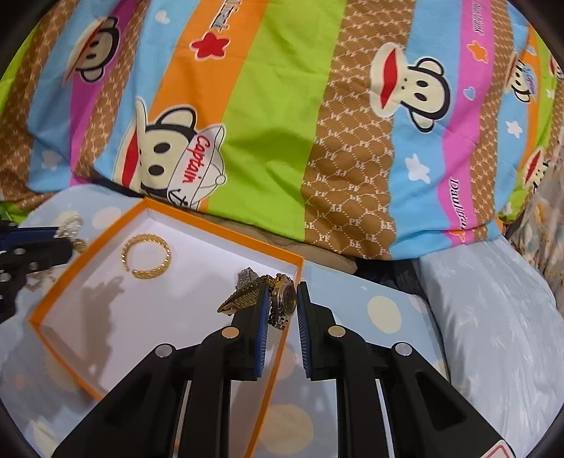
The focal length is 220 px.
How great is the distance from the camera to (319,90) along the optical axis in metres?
0.29

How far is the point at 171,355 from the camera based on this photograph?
6.1cm

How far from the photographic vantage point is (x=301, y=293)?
0.351 ft

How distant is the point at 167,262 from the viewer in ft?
0.67

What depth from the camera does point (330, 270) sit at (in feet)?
0.87

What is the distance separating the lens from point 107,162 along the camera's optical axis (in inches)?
11.41

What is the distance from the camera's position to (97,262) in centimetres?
16.6

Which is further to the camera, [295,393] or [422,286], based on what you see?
[422,286]

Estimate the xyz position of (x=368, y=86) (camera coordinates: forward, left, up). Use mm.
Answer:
(298, -152, 268)

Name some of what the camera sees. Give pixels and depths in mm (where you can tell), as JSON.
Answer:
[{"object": "gold bangle", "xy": [146, 256]}, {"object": "gold watch", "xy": [282, 299], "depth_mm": 115}]

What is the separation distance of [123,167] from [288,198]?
30.1 centimetres

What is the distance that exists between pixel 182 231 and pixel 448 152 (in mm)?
516

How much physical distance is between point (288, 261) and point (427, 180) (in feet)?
1.03

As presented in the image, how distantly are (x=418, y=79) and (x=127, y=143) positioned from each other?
56.9cm

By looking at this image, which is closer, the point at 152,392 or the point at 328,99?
the point at 152,392

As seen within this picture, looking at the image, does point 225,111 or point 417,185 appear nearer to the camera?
point 225,111

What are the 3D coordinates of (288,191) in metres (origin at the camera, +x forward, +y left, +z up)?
(0.336, -0.008, 0.072)

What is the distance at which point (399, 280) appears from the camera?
0.39 metres
